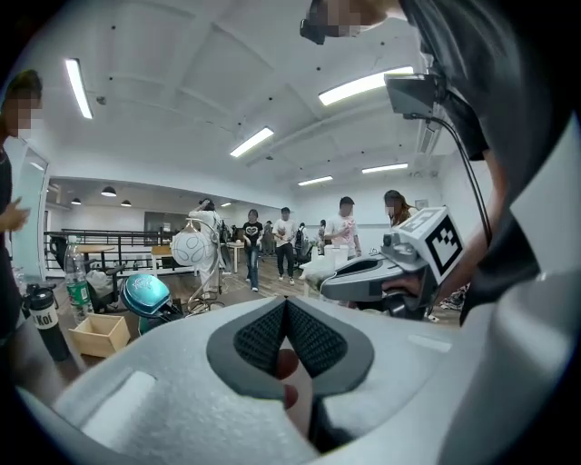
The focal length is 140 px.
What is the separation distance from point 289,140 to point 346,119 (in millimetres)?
1486

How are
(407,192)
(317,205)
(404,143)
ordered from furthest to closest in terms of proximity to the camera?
(317,205), (407,192), (404,143)

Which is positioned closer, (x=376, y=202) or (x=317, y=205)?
(x=376, y=202)

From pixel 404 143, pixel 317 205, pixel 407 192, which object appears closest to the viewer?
pixel 404 143

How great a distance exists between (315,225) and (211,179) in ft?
14.038

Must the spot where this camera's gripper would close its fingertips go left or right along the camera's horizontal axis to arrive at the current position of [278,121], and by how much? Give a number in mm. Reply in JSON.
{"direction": "left", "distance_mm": 245}

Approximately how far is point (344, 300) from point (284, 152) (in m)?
4.360

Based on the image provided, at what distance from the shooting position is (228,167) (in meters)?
3.825

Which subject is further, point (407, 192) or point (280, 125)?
point (407, 192)

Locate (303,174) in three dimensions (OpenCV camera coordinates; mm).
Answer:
(590, -2197, 5082)

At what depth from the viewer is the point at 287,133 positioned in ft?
10.051

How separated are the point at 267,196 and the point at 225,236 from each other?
329.2 centimetres

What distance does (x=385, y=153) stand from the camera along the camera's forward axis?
123.81 inches

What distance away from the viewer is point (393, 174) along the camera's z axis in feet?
13.157

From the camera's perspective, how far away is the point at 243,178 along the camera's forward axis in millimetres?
4289

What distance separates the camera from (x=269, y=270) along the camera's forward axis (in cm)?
409.7

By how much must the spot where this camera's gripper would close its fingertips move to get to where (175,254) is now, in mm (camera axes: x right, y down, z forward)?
(-388, 27, 271)

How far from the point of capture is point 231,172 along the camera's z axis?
12.767ft

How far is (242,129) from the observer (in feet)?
9.473

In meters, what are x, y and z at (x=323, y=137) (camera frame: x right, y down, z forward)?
(0.892, -2.379, 3.022)

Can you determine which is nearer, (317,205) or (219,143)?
(219,143)

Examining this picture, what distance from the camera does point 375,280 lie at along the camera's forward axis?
137mm

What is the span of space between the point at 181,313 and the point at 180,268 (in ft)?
13.282

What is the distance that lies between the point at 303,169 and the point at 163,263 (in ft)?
17.471

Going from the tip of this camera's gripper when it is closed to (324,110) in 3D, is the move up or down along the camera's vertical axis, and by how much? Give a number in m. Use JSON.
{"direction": "up", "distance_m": 2.545}

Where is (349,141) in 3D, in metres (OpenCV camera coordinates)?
(1.595, -2.337, 3.002)

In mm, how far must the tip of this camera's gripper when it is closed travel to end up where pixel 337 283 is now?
69
